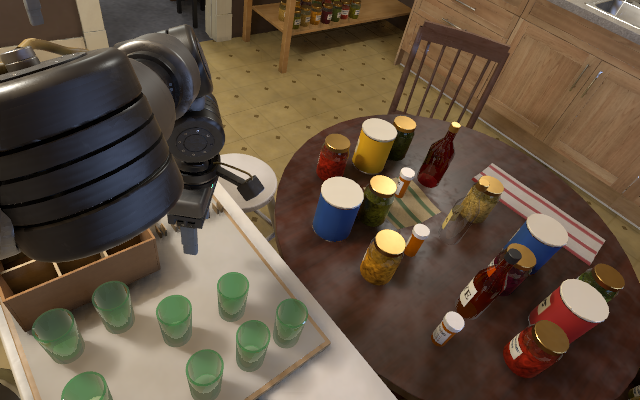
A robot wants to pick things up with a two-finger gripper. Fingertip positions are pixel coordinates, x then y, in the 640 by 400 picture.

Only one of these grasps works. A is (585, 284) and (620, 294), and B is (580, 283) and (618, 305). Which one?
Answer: A

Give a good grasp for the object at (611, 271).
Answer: [[584, 268], [617, 298]]

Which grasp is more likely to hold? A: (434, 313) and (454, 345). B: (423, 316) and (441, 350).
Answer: A

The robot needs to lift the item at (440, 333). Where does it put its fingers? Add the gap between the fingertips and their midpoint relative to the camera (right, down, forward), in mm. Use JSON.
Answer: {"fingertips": [[437, 316], [460, 338]], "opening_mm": 61, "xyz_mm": [270, 267, 855]}

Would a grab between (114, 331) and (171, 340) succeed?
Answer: No

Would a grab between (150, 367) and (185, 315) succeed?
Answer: No

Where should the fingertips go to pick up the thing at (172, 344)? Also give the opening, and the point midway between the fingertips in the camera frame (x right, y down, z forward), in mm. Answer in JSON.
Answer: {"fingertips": [[150, 325], [199, 314]], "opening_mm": 71, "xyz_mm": [-219, 182, 621]}

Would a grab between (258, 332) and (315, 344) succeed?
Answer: No

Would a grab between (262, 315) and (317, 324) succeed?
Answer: Yes

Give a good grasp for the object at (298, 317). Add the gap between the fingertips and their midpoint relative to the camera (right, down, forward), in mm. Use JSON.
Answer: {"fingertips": [[268, 316], [310, 328]], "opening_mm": 70, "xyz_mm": [-49, 195, 652]}

